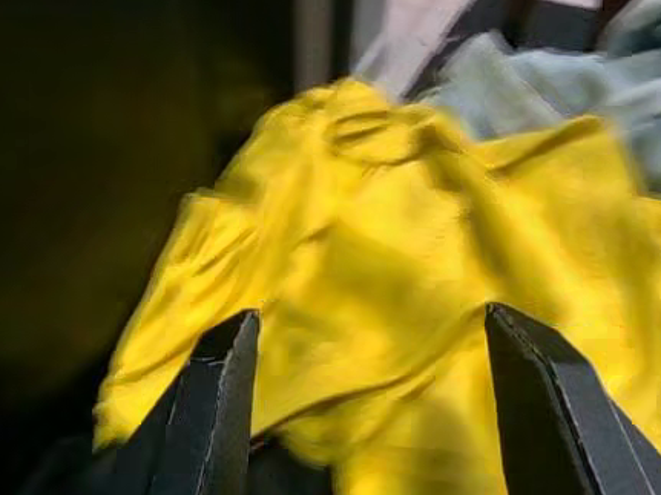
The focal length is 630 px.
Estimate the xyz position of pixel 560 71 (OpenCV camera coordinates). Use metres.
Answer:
(0.101, -0.077, 0.280)

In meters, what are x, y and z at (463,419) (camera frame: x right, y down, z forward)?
(0.033, 0.042, 0.155)

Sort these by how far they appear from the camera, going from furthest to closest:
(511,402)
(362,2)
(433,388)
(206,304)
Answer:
(362,2)
(206,304)
(433,388)
(511,402)

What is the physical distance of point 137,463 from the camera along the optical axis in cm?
7.4

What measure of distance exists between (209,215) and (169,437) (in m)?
0.20

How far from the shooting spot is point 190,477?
7.1cm

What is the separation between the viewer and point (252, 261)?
0.25 metres

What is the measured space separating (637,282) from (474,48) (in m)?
0.18

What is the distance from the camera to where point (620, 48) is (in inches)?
10.79

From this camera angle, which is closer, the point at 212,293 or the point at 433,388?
the point at 433,388

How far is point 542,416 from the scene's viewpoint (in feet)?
0.28

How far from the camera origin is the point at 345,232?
0.24 m

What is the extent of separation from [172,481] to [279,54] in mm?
298

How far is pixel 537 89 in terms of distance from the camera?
0.930ft

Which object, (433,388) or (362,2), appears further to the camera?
(362,2)

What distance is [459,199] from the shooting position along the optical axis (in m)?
0.23

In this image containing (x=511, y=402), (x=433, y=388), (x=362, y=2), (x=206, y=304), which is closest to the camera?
(x=511, y=402)

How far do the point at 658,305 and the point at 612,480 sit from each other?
112 mm

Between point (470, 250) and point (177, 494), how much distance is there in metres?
0.16

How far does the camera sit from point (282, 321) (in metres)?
0.22

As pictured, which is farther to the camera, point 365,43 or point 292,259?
point 365,43

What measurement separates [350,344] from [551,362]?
105 millimetres

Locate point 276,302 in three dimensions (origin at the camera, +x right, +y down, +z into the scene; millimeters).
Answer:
(-20, 20, 228)
